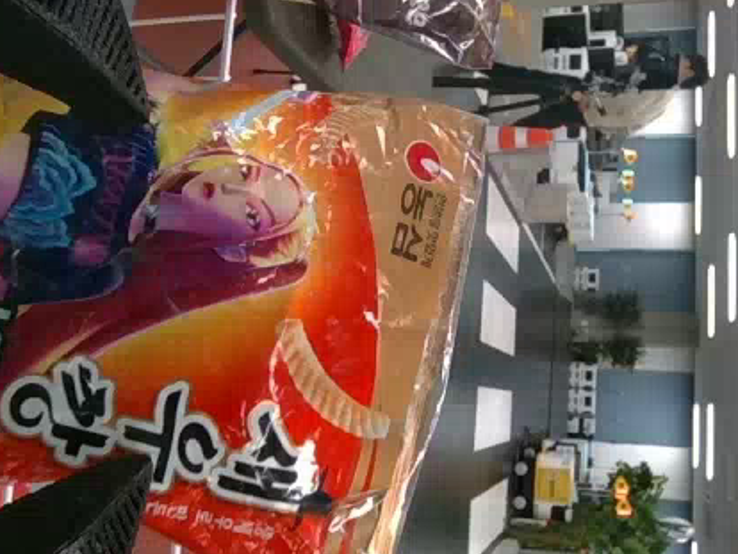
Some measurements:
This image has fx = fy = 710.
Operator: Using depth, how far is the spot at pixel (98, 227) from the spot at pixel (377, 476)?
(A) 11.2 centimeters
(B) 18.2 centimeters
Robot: A
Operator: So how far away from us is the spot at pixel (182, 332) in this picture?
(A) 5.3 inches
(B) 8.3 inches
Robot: B
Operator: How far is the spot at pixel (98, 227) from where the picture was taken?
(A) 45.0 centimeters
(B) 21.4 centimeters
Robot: B
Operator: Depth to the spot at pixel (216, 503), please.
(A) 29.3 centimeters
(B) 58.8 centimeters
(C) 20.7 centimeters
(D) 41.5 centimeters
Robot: C
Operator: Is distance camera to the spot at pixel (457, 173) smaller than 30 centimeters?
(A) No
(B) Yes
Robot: B
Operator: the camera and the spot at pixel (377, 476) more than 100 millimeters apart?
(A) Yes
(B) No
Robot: A
